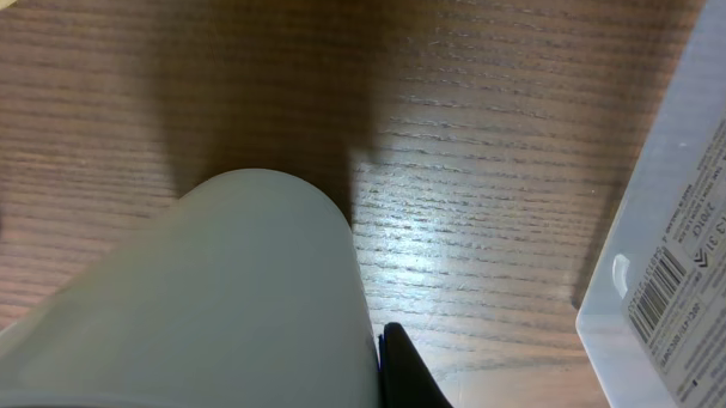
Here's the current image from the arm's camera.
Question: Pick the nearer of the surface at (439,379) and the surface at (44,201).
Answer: surface at (44,201)

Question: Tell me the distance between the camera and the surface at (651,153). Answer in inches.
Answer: 4

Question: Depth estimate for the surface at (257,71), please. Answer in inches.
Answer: 4

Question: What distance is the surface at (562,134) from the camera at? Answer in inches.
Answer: 4

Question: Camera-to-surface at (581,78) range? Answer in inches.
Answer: 4

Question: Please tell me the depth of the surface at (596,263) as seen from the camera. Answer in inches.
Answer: 5

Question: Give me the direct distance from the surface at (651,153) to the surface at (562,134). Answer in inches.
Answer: 1

